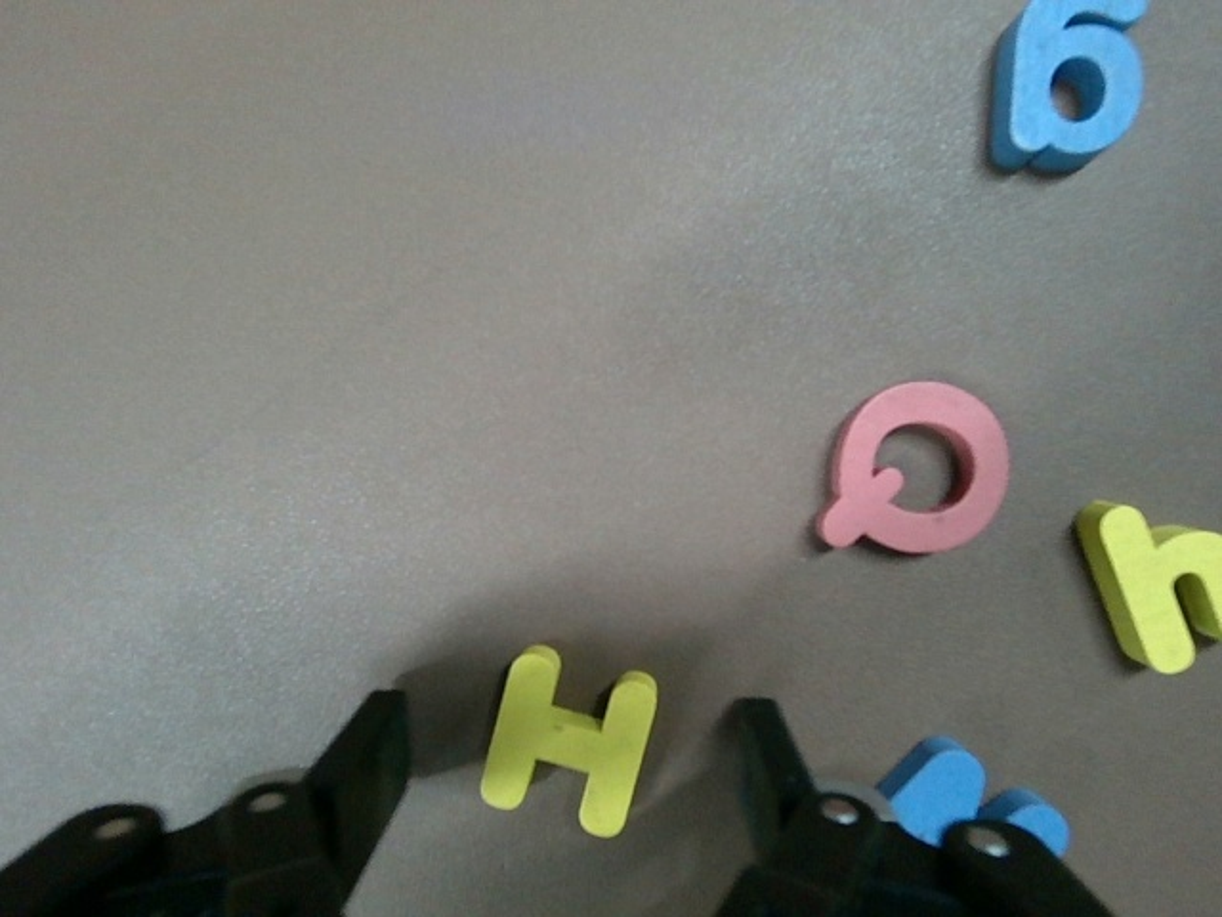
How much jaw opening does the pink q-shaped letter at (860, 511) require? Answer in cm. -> That'd be about 3.2 cm.
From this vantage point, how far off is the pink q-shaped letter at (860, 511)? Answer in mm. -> Roughly 141 mm from the viewpoint.
